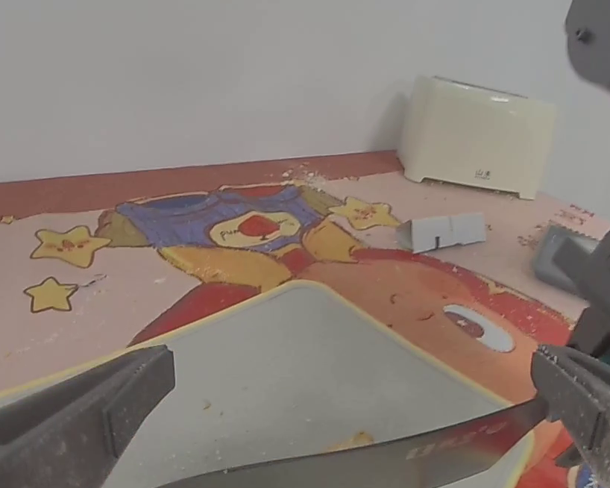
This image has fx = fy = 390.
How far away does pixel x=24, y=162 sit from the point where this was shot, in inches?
I'd estimate 15 in.
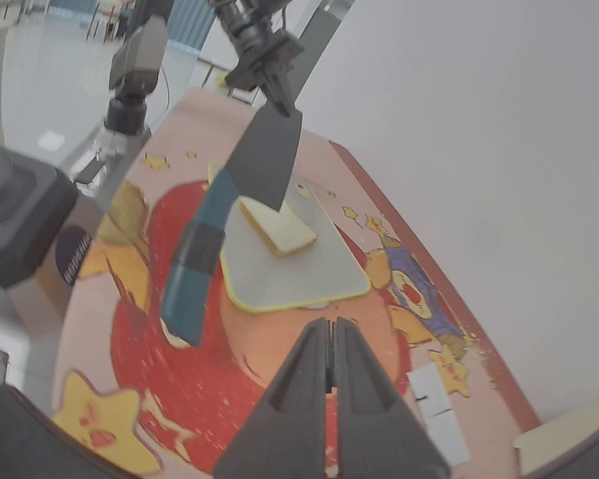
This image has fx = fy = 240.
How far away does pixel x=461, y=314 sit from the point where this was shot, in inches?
I'd estimate 15 in.
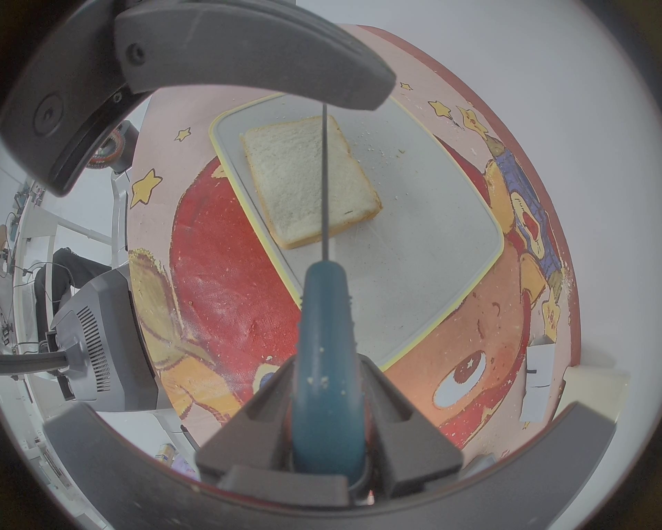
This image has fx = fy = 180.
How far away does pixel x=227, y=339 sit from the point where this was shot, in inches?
I'd estimate 4 in.
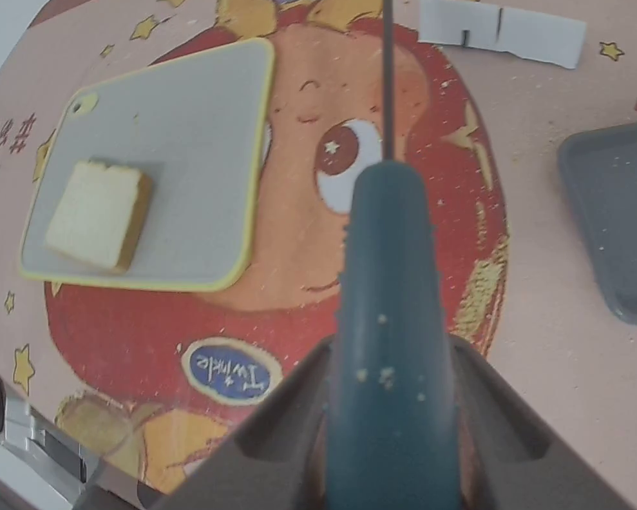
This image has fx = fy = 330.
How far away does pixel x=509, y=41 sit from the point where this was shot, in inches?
I'd estimate 6 in.
